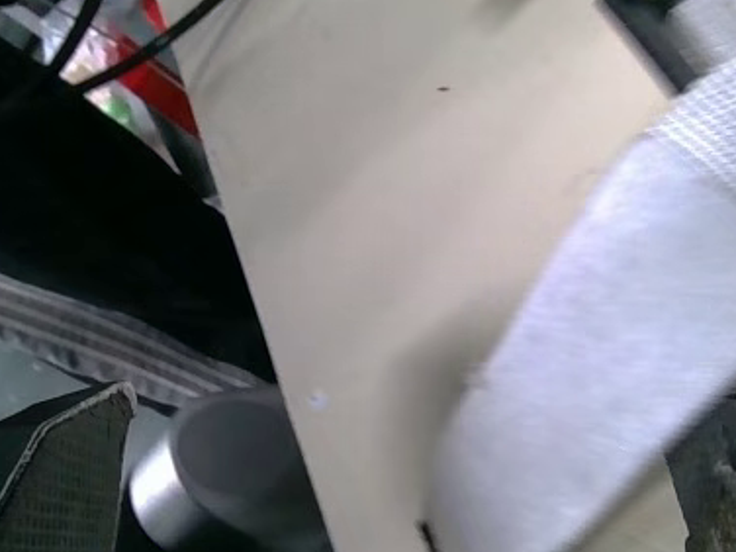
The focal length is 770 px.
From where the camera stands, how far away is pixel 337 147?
0.637ft

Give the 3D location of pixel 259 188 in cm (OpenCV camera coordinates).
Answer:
(-3.0, -2.4, 21.0)

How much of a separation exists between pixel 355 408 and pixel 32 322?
0.625m

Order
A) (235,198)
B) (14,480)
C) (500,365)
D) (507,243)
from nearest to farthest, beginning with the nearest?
1. (14,480)
2. (500,365)
3. (507,243)
4. (235,198)

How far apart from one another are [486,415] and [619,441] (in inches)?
0.78

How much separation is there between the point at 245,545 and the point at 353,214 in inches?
8.39

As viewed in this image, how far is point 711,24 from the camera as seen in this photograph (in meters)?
0.080

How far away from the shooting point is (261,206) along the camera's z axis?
20.6cm

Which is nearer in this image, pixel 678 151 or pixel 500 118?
pixel 678 151

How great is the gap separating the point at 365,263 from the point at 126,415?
8.1cm

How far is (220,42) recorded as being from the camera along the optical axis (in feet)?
0.847

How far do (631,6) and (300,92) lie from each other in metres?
0.142

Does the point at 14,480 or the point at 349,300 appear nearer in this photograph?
the point at 14,480

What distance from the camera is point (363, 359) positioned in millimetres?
158

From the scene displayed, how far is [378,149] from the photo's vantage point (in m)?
0.184

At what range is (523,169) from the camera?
152 millimetres

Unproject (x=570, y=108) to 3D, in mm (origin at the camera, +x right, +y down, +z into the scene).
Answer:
(39, -32, 152)

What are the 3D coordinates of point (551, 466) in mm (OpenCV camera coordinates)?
(24, 25, 96)

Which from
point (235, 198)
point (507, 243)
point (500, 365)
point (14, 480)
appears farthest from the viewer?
point (235, 198)

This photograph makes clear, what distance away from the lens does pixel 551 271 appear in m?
0.090

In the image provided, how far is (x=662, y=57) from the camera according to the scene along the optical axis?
3.19 inches

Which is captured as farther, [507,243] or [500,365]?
[507,243]

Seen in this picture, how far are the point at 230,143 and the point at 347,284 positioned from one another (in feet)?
0.265
